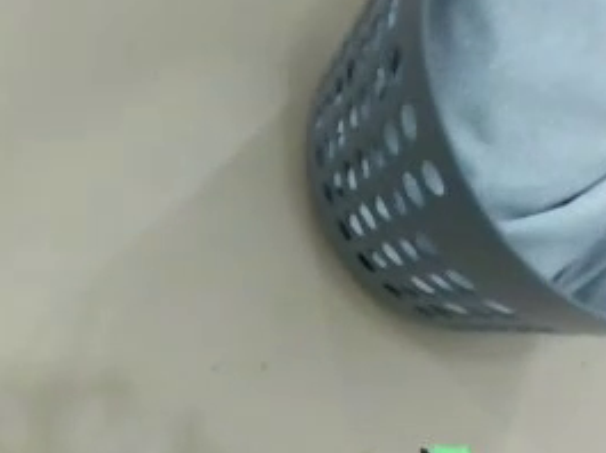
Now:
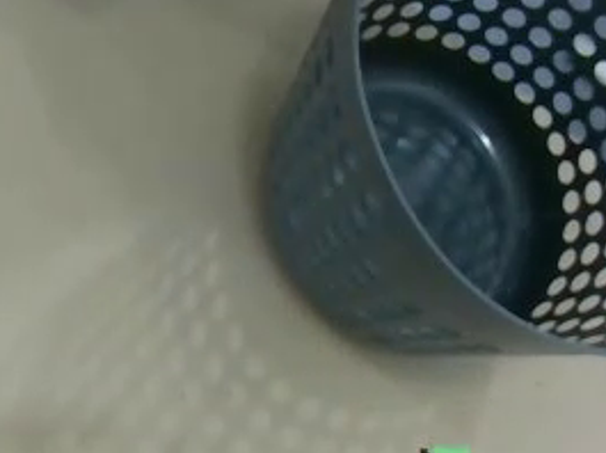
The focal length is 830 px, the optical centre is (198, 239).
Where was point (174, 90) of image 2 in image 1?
[212, 45]
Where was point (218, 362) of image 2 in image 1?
[253, 334]
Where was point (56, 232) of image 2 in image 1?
[84, 193]
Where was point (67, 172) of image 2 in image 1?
[98, 130]
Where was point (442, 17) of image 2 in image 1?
out of view
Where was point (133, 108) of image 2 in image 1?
[169, 64]
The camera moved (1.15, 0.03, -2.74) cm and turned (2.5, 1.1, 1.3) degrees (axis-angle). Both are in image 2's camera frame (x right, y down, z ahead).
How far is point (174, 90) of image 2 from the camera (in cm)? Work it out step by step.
In image 1: (212, 45)
Lens distortion: small
Corrected for the turn = (212, 45) rotated by (-2.5, -1.1, -1.3) degrees = (192, 83)
Disparity in x = 192 - 174 = 18 px
Pixels from centre = 192 - 198 = -6 px
Depth = (focal length * move right - pixels from centre * move ahead) / disparity = (830 * 1.15 - (-6) * (-2.74)) / 18 = (954.5 - 16.44) / 18 = 938.06 / 18 = 52.1 cm
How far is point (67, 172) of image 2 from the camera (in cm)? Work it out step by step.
In image 1: (98, 130)
Lens distortion: small
Corrected for the turn = (98, 130) rotated by (-2.5, -1.1, -1.3) degrees = (80, 169)
Disparity in x = 80 - 67 = 13 px
Pixels from centre = 80 - 198 = -118 px
Depth = (focal length * move right - pixels from centre * move ahead) / disparity = (830 * 1.15 - (-118) * (-2.74)) / 13 = (954.5 - 323.32) / 13 = 631.18 / 13 = 48.6 cm
